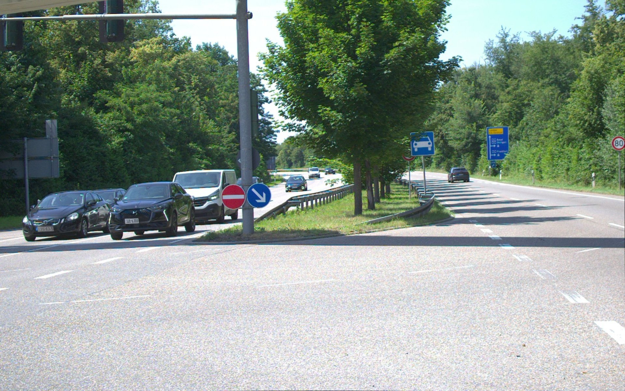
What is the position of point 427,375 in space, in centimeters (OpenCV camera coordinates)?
(91, 141, 862)

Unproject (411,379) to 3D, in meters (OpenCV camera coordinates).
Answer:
(0.77, 1.41, 8.44)

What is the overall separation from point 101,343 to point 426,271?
7.97 m

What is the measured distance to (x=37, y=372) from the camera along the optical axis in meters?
8.77

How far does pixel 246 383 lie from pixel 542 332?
360 centimetres

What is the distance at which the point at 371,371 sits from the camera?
8.75m

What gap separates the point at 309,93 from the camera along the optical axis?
1295 inches

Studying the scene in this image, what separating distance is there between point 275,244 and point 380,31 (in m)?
9.39

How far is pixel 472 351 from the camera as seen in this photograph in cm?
957

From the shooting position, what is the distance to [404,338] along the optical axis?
10.4 m

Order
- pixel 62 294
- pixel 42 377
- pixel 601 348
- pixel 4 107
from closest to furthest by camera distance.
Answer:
pixel 42 377, pixel 601 348, pixel 62 294, pixel 4 107

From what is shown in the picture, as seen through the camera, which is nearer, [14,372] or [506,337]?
[14,372]

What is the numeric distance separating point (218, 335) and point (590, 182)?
6646cm

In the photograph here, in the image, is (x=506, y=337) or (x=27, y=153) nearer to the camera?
(x=506, y=337)

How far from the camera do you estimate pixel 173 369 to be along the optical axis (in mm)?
8920

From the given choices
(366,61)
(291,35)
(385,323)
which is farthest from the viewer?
(291,35)

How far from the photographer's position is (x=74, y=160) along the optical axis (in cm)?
6828

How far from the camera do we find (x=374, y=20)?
31372 mm

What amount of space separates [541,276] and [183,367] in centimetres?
856

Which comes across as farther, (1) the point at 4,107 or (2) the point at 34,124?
(2) the point at 34,124

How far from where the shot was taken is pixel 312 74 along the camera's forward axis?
109 ft

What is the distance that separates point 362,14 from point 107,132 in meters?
42.2

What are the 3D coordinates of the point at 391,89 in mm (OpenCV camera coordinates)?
(2407, -3035, 33297)
